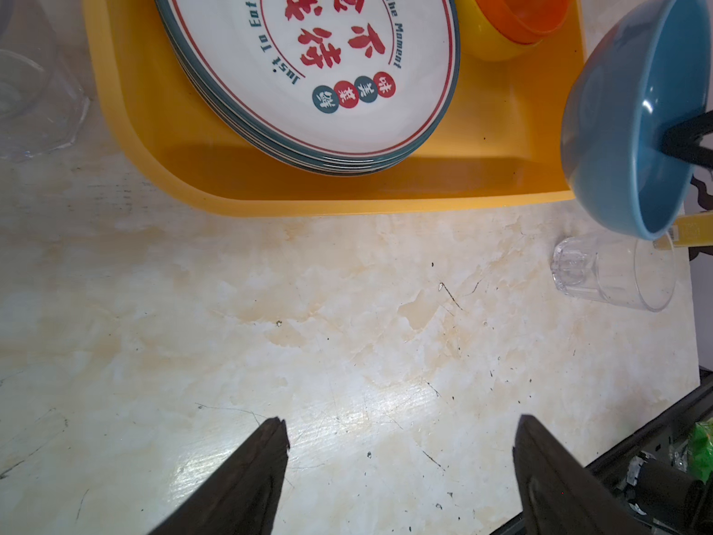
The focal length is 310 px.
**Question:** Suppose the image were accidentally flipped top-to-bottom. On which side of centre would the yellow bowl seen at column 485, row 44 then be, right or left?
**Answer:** right

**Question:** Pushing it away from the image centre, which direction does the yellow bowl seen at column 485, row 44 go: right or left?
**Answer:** right

